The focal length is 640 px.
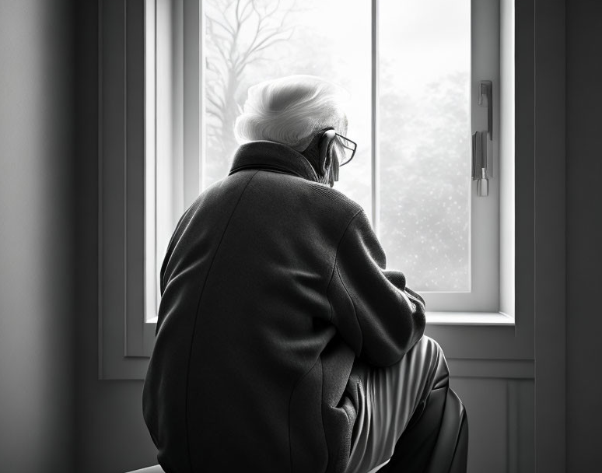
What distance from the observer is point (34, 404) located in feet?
4.97

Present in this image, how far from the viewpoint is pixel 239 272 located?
1.06 meters

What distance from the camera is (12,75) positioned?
4.66ft

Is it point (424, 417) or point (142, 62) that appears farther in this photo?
point (142, 62)

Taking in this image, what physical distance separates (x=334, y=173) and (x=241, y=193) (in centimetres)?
37

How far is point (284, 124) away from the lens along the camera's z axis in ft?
4.32

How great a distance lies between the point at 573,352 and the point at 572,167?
467 mm

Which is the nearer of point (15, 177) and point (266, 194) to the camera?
point (266, 194)

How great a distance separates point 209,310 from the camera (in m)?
1.05

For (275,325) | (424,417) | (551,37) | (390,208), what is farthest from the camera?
(390,208)

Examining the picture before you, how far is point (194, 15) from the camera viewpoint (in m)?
1.93

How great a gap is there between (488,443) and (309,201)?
0.93m

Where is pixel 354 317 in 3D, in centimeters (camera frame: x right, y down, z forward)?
(10, 15, 115)

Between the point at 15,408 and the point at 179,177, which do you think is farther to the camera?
the point at 179,177

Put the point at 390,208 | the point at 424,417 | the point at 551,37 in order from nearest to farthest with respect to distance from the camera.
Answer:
the point at 424,417 < the point at 551,37 < the point at 390,208

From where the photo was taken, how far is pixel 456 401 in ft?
4.57

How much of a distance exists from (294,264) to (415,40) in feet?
3.53

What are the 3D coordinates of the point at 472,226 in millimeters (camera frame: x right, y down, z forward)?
(497, -28, 1851)

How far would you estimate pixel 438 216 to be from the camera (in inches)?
74.6

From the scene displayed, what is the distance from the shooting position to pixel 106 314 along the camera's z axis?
1733 mm

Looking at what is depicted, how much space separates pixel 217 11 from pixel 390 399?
51.3 inches

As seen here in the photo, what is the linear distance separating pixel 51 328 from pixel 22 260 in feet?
0.74

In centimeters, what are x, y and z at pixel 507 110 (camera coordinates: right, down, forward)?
(56, -34, 174)
